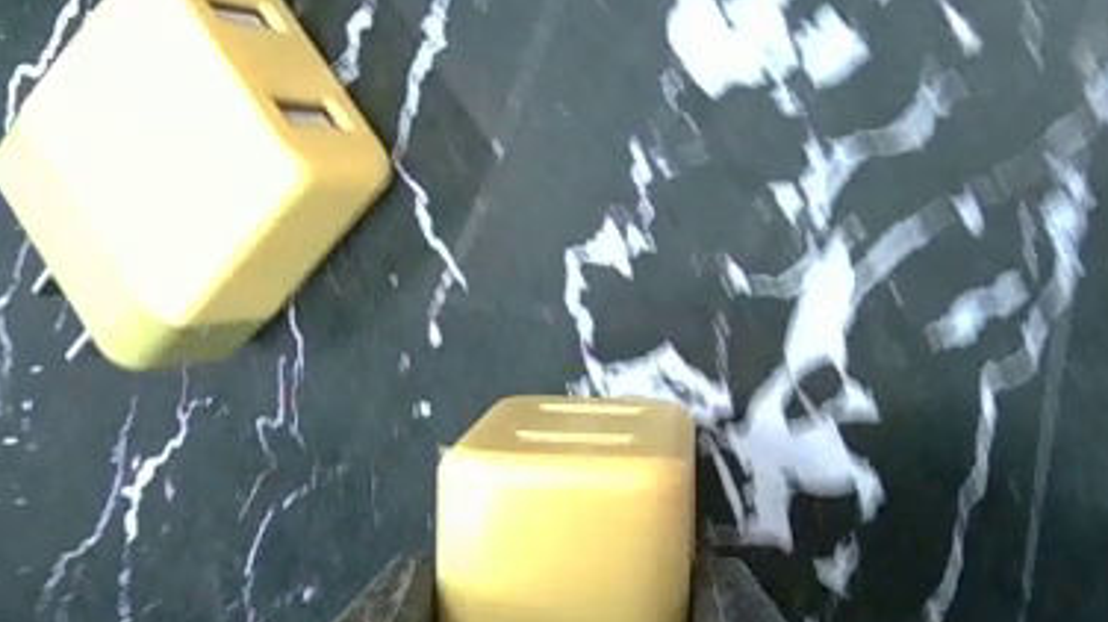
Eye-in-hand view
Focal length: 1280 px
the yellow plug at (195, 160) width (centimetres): 4.4
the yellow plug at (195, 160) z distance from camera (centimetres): 16.7
